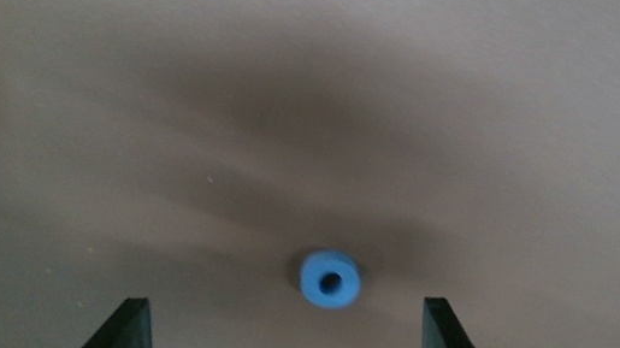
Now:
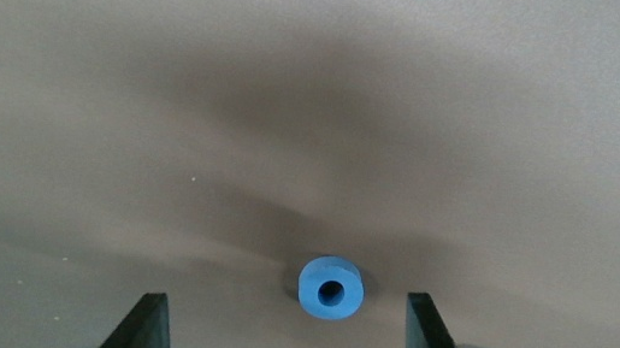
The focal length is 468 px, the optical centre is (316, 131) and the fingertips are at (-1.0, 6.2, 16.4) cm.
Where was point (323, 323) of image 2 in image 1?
[323, 311]
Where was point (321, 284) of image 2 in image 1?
[322, 276]
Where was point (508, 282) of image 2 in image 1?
[495, 274]
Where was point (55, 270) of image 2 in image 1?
[79, 260]
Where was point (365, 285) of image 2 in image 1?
[361, 277]
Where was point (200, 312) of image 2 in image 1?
[207, 300]
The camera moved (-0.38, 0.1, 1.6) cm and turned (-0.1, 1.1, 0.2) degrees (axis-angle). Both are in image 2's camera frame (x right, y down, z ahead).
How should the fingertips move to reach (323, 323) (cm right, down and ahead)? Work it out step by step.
Same point in image 1: (323, 311)
Lens distortion: small
Corrected for the turn = (323, 311) rotated by (0.1, -1.1, -0.2) degrees = (315, 310)
Disparity in y = 310 - 323 = -13 px
Pixels from centre = 310 - 131 = 179 px
Depth = (focal length * move down - pixels from centre * move ahead) / disparity = (468 * 0.1 - 179 * 1.6) / (-13) = (46.8 - 286.4) / (-13) = -239.6 / (-13) = 18.4 cm
Right of the camera = (x - centre x) * depth / focal length = (323 - 316) * 18.4 / 468 = 0.3 cm
Down from the camera = (y - centre y) * depth / focal length = (323 - 131) * 18.4 / 468 = 7.5 cm
From the fingertips = (right, down, depth) - fingertips = (0.3, 7.5, 18.4) - (-1.0, 6.2, 16.4) = (1.3, 1.3, 2.0) cm
Would the fingertips close on that exact spot? no
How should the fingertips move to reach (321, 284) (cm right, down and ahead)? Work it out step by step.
Same point in image 1: (322, 276)
Lens distortion: small
Corrected for the turn = (322, 276) rotated by (0.1, -1.1, -0.2) degrees = (314, 275)
Disparity in y = 275 - 284 = -9 px, too small to triangulate
Estimated depth: about 18.1 cm
Right of the camera = (x - centre x) * depth / focal length = (321 - 316) * 18.1 / 468 = 0.2 cm
Down from the camera = (y - centre y) * depth / focal length = (284 - 131) * 18.1 / 468 = 5.9 cm
From the fingertips = (right, down, depth) - fingertips = (0.2, 5.9, 18.1) - (-1.0, 6.2, 16.4) = (1.2, -0.3, 1.7) cm
Would the fingertips close on that exact spot? no
